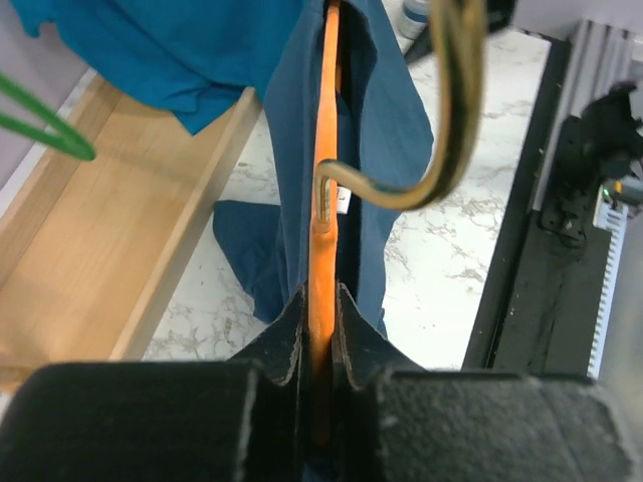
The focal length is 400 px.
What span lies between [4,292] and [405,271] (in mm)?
545

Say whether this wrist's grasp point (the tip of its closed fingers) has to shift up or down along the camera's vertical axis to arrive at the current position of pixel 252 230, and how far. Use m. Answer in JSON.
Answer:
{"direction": "up", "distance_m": 0.035}

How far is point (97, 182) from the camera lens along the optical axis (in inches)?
22.76

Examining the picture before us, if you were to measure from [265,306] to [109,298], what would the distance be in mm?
218

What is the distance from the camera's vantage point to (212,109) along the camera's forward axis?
2.002ft

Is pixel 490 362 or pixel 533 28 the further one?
pixel 533 28

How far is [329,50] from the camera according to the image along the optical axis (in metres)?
0.15

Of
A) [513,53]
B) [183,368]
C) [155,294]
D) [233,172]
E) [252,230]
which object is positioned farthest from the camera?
[513,53]

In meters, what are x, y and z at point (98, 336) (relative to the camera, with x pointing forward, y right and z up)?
(0.510, -0.298, -0.123)

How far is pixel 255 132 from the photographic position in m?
0.61

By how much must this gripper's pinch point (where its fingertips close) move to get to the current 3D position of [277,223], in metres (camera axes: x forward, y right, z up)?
(0.406, -0.068, 0.045)

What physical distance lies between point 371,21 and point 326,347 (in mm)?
139

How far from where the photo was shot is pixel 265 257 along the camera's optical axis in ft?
1.74

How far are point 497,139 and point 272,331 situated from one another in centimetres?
60.6

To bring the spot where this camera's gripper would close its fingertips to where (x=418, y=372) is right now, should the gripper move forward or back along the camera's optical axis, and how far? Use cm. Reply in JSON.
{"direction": "back", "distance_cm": 11.4}

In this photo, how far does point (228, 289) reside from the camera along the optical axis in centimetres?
53.3

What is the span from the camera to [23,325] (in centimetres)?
51.4

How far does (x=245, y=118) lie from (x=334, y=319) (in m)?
0.53

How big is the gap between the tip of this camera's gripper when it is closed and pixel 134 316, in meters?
0.40

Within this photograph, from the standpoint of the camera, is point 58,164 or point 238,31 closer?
point 238,31

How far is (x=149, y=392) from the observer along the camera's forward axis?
34 mm

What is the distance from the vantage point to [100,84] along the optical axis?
0.58 m

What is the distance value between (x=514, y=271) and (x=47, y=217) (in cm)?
66.7

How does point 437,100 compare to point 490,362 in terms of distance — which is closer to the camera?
point 490,362

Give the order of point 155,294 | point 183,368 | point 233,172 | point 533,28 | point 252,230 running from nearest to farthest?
1. point 183,368
2. point 155,294
3. point 252,230
4. point 233,172
5. point 533,28

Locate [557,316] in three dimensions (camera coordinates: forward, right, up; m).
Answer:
(0.516, 0.304, -0.098)

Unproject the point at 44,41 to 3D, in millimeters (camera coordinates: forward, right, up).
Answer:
(569, -413, 294)
